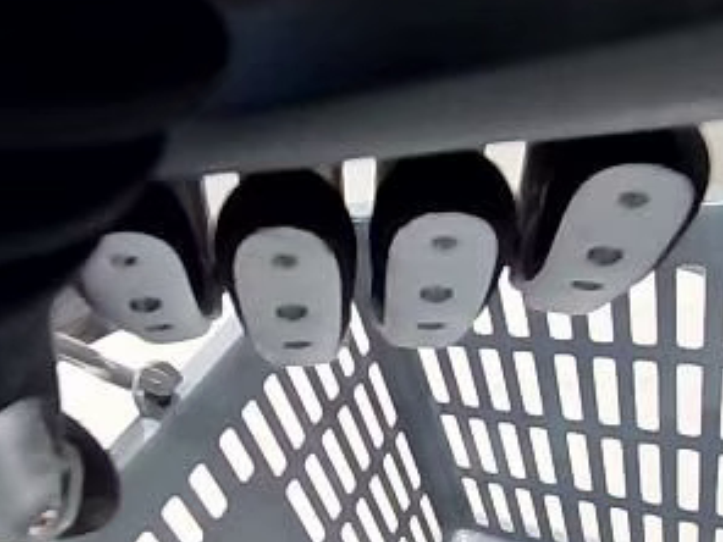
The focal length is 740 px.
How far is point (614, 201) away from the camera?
0.085 meters

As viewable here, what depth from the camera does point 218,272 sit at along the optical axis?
0.308 feet

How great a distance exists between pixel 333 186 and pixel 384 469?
0.244 meters

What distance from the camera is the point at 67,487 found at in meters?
0.099

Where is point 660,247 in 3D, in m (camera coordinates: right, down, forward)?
(0.034, -0.002, 0.091)

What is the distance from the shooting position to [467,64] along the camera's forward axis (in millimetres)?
66

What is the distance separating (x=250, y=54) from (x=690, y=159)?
0.047 m

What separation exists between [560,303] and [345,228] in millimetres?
31

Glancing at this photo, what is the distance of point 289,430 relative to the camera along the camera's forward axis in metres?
0.262

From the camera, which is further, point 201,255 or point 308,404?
point 308,404

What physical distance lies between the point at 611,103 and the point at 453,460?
29.1 centimetres

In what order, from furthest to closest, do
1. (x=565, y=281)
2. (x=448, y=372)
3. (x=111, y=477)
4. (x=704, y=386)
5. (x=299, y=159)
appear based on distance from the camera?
1. (x=448, y=372)
2. (x=704, y=386)
3. (x=111, y=477)
4. (x=565, y=281)
5. (x=299, y=159)

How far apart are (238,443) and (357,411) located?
6.9 centimetres

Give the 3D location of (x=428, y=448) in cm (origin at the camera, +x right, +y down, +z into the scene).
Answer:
(3.1, 8.1, 33.6)

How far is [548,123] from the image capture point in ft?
0.229

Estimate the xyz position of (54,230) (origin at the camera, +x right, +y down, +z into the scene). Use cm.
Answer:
(-2.6, -0.4, 6.2)

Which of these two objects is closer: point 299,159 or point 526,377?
point 299,159

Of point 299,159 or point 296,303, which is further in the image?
point 296,303

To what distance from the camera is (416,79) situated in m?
0.067

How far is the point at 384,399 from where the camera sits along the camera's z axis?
315 mm

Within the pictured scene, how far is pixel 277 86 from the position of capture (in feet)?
0.223

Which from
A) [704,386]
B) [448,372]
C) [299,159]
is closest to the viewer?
[299,159]

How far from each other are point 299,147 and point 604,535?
31.1 centimetres
